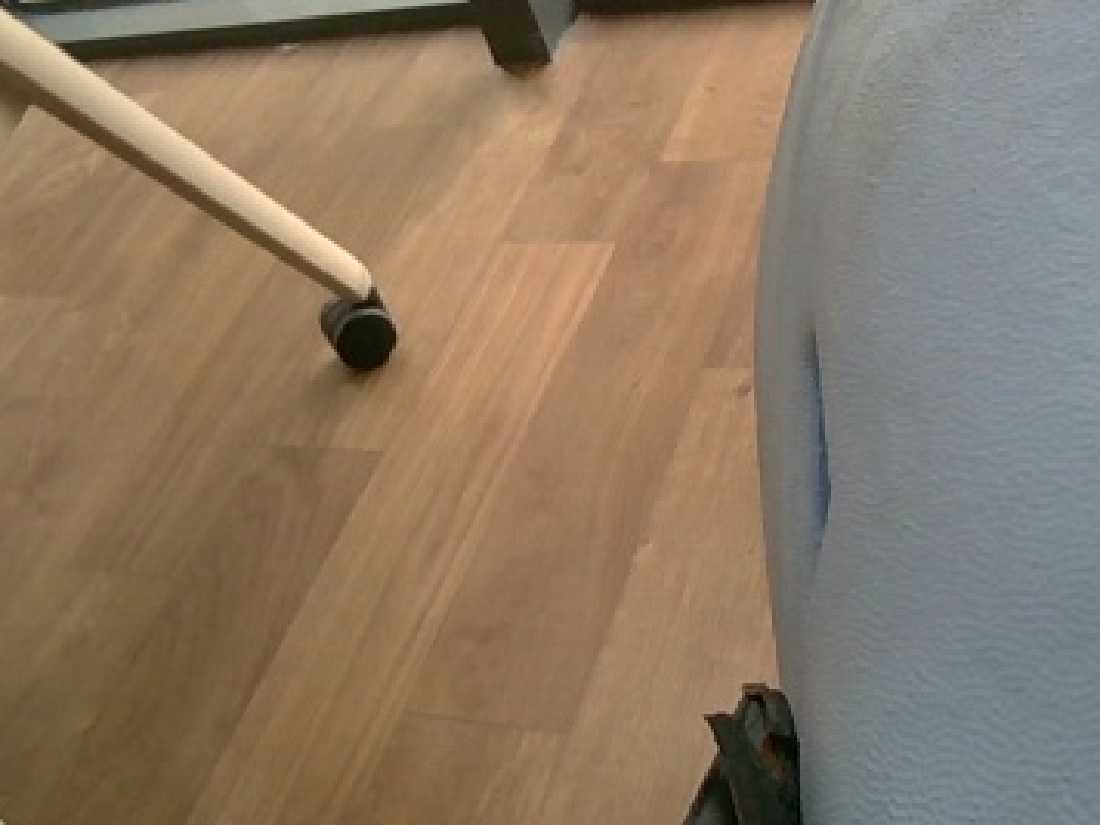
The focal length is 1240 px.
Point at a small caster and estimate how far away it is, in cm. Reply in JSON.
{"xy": [363, 332], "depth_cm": 94.1}
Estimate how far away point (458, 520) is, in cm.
82.4
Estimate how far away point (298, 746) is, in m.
0.738
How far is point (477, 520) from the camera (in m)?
0.819
